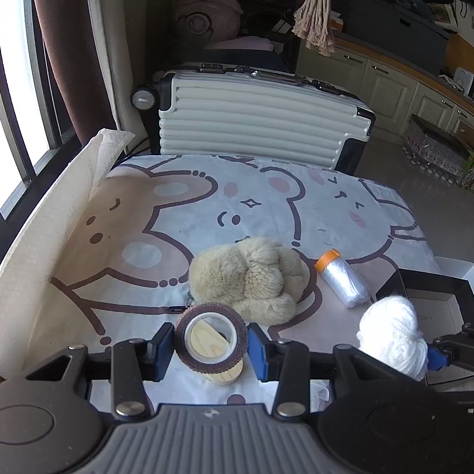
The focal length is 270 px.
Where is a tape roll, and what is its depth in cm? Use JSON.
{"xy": [198, 362], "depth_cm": 13.4}
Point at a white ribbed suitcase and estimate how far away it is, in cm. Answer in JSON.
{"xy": [236, 111], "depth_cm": 49.6}
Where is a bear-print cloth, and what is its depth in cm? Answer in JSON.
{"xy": [157, 209], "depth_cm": 47.2}
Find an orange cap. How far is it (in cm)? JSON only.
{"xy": [330, 255], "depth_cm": 37.0}
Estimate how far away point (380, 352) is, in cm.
13.5
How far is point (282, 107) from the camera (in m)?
0.48
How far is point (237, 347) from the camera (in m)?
0.14
